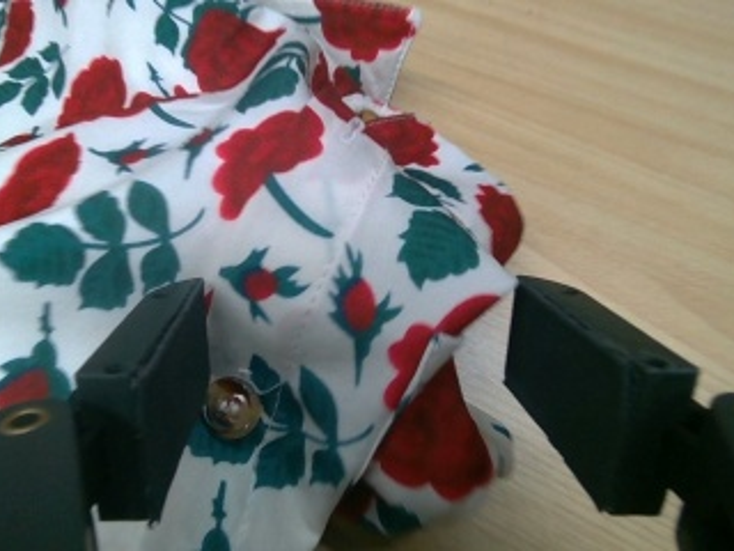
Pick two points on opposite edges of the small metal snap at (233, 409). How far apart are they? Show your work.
True size ≈ 1.3 cm
Opposite edges: (233, 377), (233, 439)
Size in the image = 439 - 377 = 62 px
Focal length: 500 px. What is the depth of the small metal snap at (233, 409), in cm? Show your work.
Distance from the camera = focal length · true size / size in the image = 500 · 1.3 / 62 = 10.5 cm
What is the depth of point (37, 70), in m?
0.195
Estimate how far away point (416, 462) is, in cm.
10.5
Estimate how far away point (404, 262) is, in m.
0.104
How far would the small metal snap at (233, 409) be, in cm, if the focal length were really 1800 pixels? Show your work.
Distance from the camera = focal length · true size / size in the image = 1800 · 1.3 / 62 = 37.7 cm
